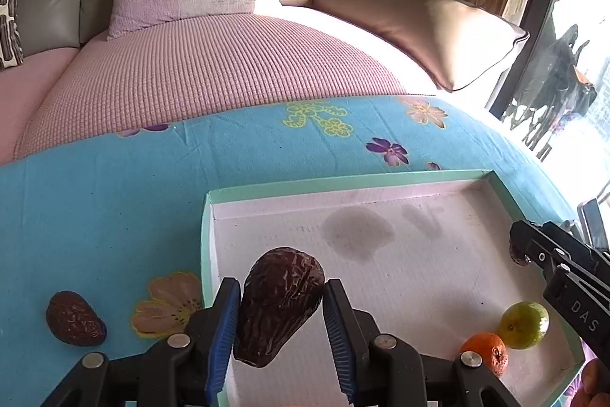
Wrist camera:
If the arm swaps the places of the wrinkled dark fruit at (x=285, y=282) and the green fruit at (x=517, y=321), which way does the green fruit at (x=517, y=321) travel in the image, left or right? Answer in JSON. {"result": "left"}
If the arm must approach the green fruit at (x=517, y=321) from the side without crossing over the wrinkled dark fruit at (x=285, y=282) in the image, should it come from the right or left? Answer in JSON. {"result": "right"}
